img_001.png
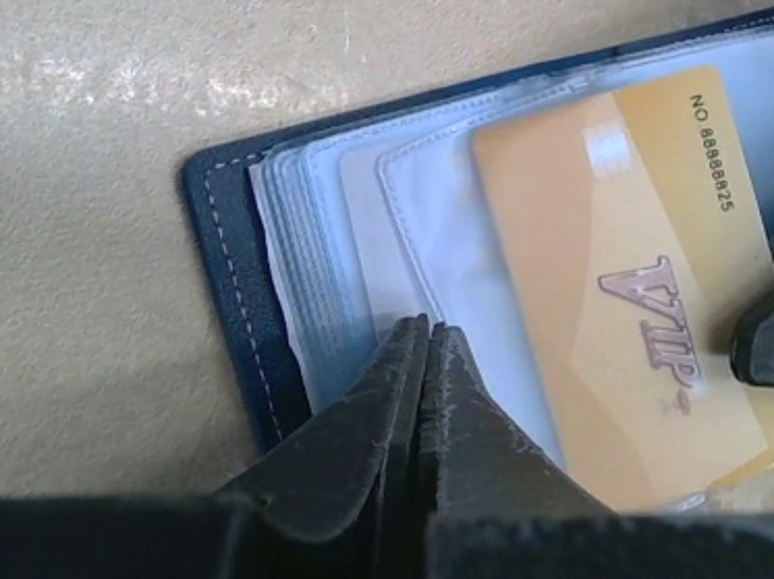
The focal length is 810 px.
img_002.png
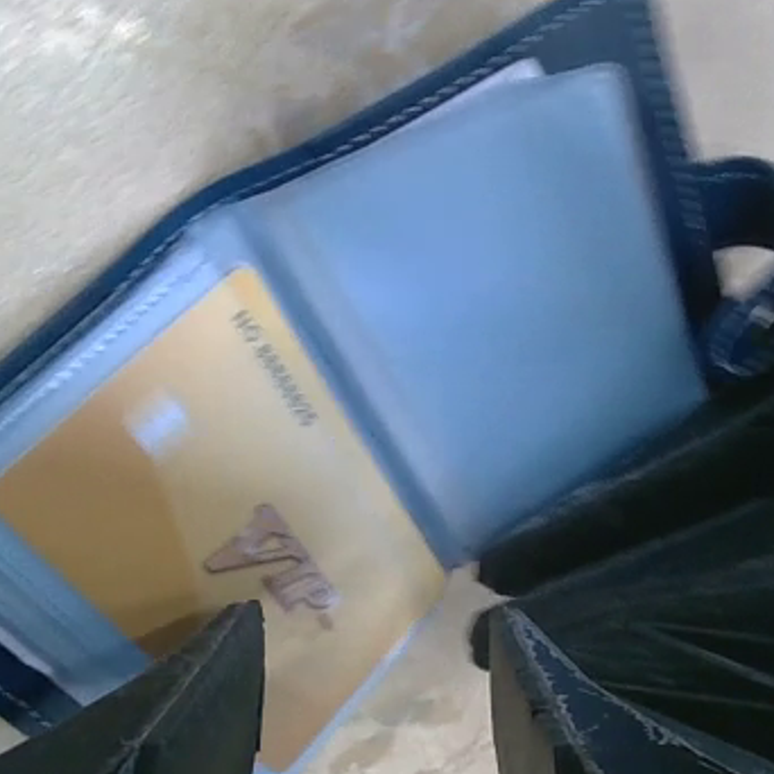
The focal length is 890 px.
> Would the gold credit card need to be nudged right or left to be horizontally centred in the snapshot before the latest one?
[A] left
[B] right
A
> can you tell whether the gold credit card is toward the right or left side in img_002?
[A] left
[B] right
A
